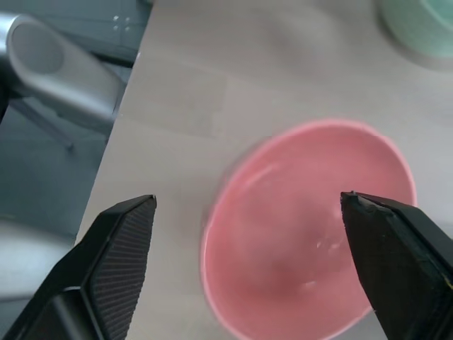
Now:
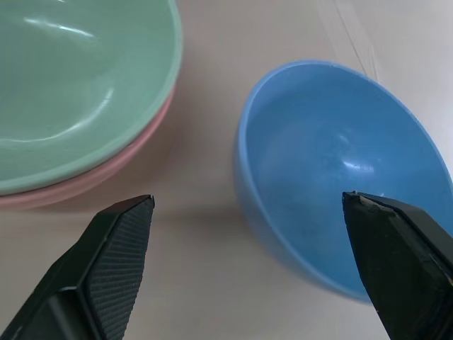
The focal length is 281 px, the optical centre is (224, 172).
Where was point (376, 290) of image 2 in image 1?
on the gripper
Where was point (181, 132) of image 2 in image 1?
hidden
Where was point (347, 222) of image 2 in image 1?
on the gripper
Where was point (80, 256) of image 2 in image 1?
on the gripper
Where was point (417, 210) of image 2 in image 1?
on the gripper
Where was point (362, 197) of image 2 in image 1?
on the gripper
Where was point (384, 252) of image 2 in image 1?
on the gripper
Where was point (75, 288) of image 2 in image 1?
on the gripper
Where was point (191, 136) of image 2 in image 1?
hidden
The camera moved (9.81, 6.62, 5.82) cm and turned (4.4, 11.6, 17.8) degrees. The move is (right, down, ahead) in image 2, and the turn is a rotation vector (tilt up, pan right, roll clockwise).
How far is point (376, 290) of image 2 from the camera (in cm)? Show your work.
In image 1: it moves with the camera, so can't triangulate
Estimated depth ≈ 7.9 cm
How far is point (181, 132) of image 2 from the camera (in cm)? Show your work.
In image 1: hidden, so can't triangulate
Estimated depth ≈ 17.6 cm
